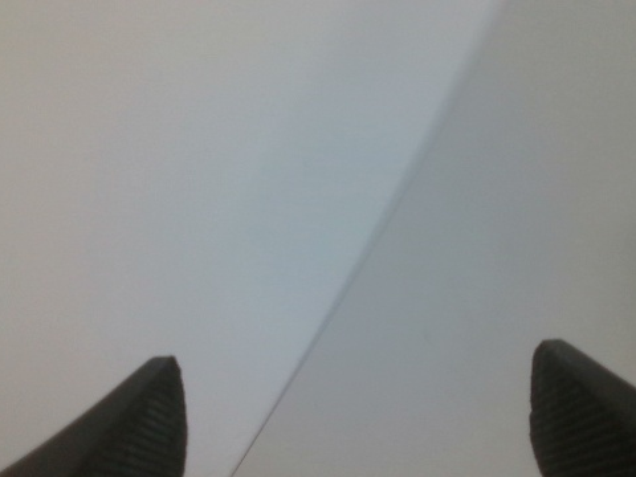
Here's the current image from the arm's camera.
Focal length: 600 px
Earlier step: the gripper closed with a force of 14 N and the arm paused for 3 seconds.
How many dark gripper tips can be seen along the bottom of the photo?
Two tips.
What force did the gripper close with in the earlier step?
The gripper closed with a force of 14 N.
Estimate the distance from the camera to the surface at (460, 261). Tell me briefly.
22 inches.
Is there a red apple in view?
No, there is no red apple in view.
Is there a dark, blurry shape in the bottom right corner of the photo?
Yes, there is.
